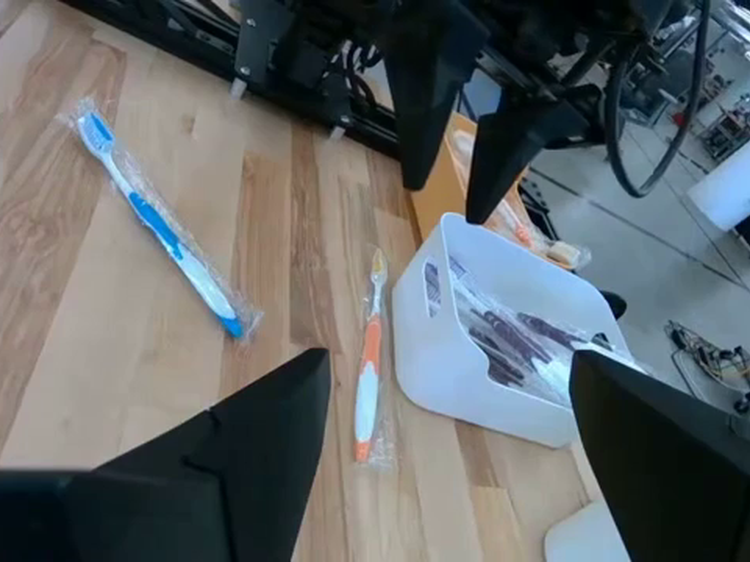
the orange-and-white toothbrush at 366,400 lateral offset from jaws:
35 millimeters left
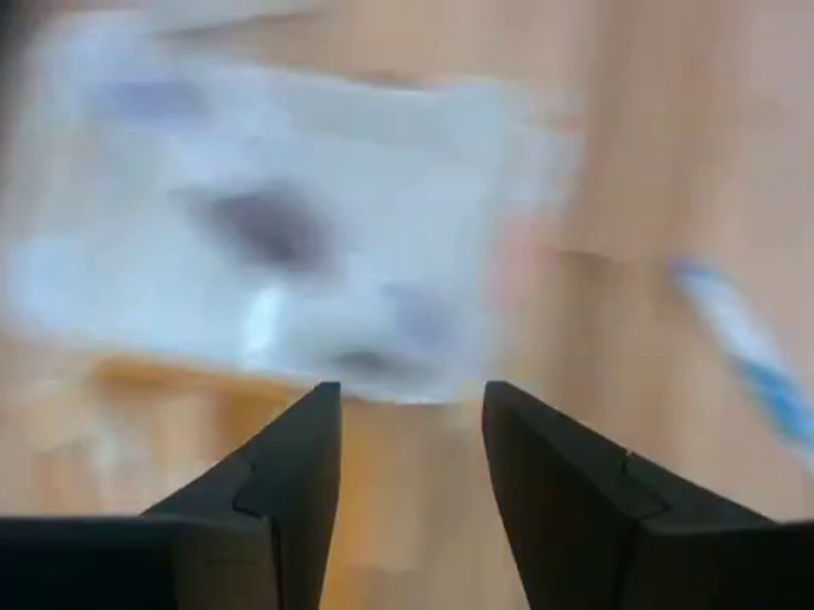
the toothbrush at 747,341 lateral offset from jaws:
192 millimeters right
